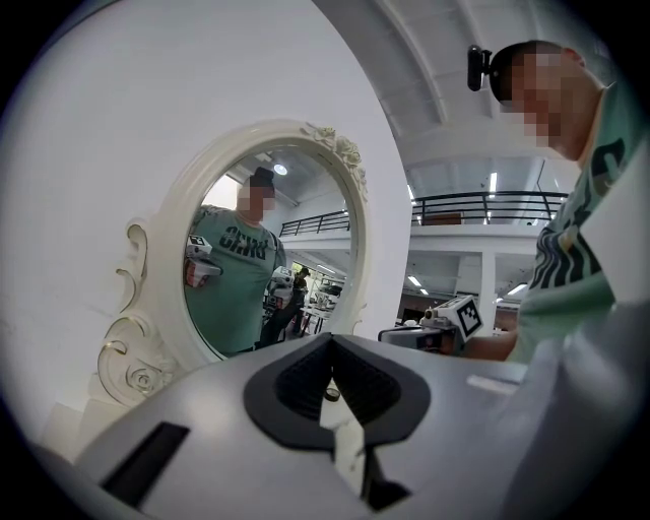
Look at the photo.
what depth is the point at column 395, row 206 at
Use cm. Digits only. 78.9
How far away does the point at column 350, row 312 sit from the point where this was shot in cm? Digits only. 46.9
Find the depth of the point at column 385, row 139. Use cm. Digits only. 72.1
what depth is the point at column 263, row 131 at
Use cm. Digits only. 22.7
How far away from the viewer does the point at column 424, row 229 sit in cm? Digits only. 264.4
How far off is the point at column 395, row 206 from the point at column 424, row 229 in cm? Digits only. 239.8
